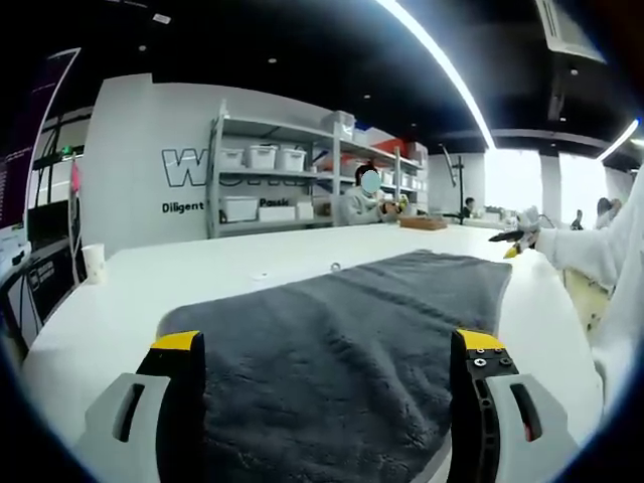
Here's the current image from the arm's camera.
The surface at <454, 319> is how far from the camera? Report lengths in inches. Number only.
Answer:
9
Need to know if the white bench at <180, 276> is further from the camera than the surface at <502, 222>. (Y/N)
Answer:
N
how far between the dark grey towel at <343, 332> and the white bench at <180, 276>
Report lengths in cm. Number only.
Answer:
38
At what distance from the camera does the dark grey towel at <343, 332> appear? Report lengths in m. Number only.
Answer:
0.23
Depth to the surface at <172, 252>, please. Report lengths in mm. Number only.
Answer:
610
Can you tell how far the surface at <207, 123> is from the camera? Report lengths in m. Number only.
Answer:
2.06
